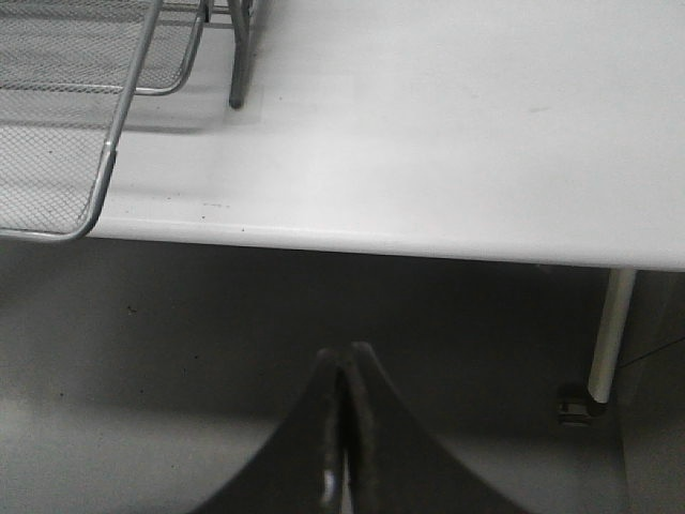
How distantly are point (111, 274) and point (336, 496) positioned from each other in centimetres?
129.3

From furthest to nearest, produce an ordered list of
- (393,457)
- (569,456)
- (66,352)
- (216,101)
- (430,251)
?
(66,352)
(569,456)
(216,101)
(430,251)
(393,457)

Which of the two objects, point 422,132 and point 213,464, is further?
point 213,464

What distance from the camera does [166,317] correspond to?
119.7cm

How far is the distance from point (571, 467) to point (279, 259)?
71.6 centimetres

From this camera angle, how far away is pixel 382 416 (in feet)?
0.272

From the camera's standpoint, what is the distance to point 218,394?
112.5 centimetres

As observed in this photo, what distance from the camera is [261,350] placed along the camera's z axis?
115.7 cm

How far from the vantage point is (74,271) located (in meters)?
1.249

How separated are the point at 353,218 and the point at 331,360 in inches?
11.59

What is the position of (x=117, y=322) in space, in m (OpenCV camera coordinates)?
(-0.502, 0.177, 1.200)

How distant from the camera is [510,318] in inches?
45.06

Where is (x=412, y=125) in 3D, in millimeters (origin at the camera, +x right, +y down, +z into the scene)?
(60, -97, 429)

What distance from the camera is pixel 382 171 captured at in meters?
0.412

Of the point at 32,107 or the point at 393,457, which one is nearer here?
the point at 393,457

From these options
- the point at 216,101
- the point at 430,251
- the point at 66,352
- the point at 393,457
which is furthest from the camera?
the point at 66,352

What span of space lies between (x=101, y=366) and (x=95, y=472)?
8.46 inches

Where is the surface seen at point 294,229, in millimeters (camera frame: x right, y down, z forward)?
(-33, -11, 395)

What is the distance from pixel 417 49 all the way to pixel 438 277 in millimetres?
764

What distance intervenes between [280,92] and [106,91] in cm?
13.5

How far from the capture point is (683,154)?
1.342ft

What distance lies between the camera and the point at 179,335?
1180mm

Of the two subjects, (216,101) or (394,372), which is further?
(394,372)
